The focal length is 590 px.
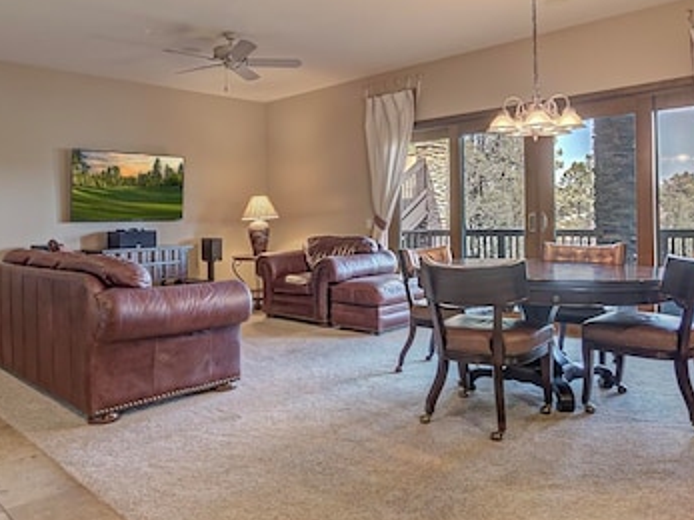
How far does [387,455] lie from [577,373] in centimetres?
160

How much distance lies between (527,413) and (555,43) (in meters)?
3.64

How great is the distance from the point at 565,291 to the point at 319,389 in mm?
1634

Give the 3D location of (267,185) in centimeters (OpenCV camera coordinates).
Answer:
(-118, -111, 844)

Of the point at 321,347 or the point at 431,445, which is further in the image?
the point at 321,347

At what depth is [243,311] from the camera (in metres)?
3.78

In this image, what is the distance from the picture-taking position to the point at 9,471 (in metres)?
2.68

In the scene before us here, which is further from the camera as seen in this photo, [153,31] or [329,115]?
[329,115]

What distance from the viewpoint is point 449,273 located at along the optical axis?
313 cm

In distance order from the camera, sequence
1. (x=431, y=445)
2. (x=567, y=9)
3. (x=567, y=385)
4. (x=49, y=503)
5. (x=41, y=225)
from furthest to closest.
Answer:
(x=41, y=225)
(x=567, y=9)
(x=567, y=385)
(x=431, y=445)
(x=49, y=503)

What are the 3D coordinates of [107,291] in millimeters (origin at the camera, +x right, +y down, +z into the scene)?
(-1332, 164, 3205)

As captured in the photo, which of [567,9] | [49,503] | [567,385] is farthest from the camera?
[567,9]

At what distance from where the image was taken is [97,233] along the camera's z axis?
21.8 ft

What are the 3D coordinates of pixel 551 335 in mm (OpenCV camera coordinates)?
(1119, 399, 3430)

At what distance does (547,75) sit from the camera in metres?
5.57

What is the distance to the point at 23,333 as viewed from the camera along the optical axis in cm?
396

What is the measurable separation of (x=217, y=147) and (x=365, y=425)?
215 inches

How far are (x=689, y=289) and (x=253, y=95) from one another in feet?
19.9

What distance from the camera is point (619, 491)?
2560 mm

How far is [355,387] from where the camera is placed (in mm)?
3949

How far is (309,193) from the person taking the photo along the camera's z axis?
7.86 m

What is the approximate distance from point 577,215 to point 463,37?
200 cm

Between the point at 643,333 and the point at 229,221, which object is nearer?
the point at 643,333
